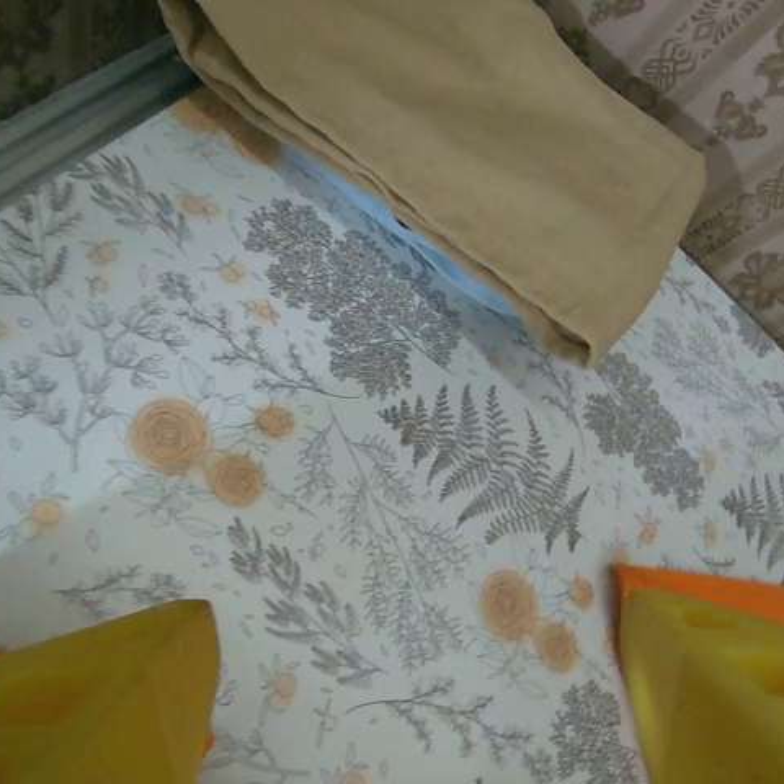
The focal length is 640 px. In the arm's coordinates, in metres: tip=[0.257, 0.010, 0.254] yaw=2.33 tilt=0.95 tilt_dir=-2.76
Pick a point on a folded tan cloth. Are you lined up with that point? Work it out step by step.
Folded tan cloth: at (464, 129)
Spot straight below the gripper: (175, 654)
Offset right in the picture ≈ 0.122 m
Offset up in the picture ≈ 0.298 m
Picture right, in the arm's axes = (cos(yaw), sin(yaw)) = (cos(2.33), sin(2.33)) = (-0.688, 0.725)
Picture up, in the arm's axes = (-sin(yaw), cos(yaw)) = (-0.725, -0.688)
Move = offset right · picture right + offset up · picture up = 0.122 · (-0.688, 0.725) + 0.298 · (-0.725, -0.688) = (-0.300, -0.117) m
Target = tip + move = (0.257, 0.010) + (-0.300, -0.117) = (-0.043, -0.107) m
Length of the move = √((-0.300)² + (-0.117)²) = 0.322 m
Lined up (within 0.02 m)? 0.322 ≥ 0.02, so no
